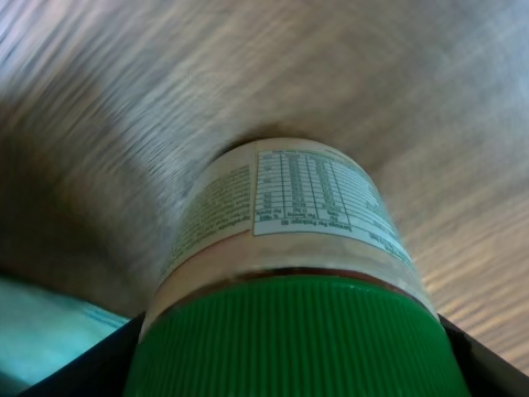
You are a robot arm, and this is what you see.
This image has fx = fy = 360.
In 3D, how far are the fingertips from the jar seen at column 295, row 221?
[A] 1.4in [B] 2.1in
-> A
